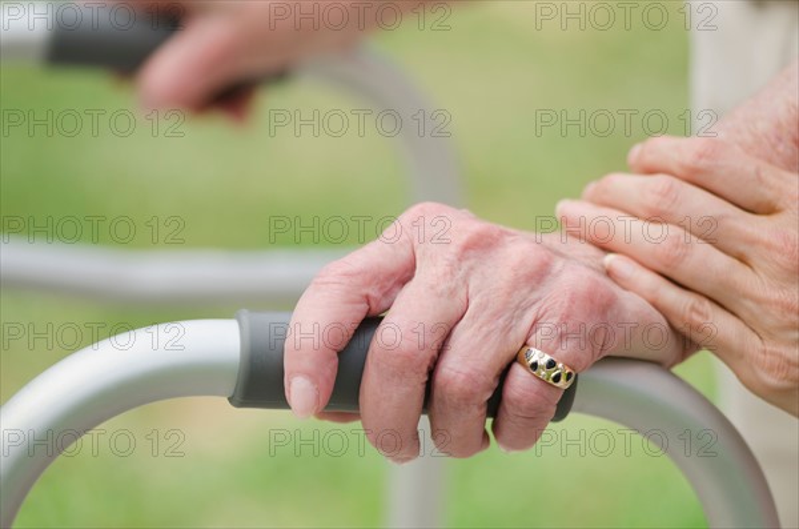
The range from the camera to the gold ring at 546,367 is 69.5 cm.
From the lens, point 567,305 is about 71.5 cm away.
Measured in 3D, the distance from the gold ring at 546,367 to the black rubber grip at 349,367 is 7.0 cm.
